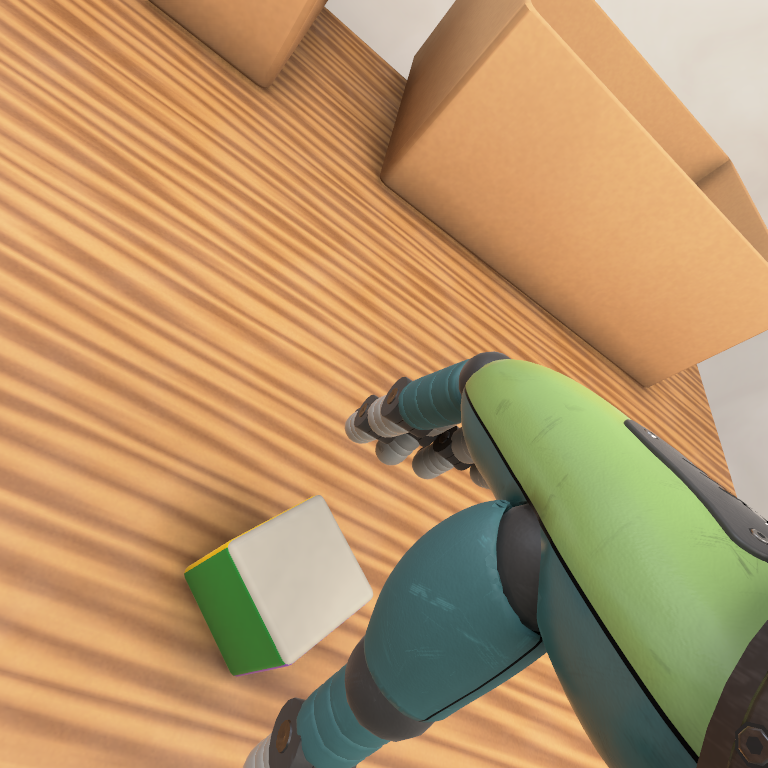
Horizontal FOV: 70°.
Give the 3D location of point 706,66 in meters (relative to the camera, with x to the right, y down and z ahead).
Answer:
(0.847, -0.834, 1.425)

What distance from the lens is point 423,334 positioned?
485mm

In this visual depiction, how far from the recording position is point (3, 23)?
0.36m

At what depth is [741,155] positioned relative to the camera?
1.58m

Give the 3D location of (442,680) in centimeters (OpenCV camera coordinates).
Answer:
(1.1, 5.4, 9.9)

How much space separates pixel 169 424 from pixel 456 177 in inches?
15.02

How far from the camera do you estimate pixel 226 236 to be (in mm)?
394

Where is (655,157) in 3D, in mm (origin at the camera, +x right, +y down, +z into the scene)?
(249, -208, 498)

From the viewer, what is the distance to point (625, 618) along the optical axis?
0.07m

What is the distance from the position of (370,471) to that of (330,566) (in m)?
0.12

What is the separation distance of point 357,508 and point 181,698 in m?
0.14

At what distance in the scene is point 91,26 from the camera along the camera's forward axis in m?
0.41

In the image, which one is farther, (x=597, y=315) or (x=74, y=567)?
(x=597, y=315)

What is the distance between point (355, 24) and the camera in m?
1.47

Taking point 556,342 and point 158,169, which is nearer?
point 158,169

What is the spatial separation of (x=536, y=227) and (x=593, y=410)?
0.50m

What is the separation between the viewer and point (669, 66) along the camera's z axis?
143.7cm

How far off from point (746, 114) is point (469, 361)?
182.3 centimetres

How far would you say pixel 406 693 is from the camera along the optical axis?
104 millimetres

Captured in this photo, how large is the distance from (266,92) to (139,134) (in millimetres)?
167

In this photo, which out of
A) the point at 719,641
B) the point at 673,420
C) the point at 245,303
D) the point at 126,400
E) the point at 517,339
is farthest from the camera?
the point at 673,420

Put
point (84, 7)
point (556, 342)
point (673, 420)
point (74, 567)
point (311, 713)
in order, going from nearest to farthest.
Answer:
point (311, 713)
point (74, 567)
point (84, 7)
point (556, 342)
point (673, 420)
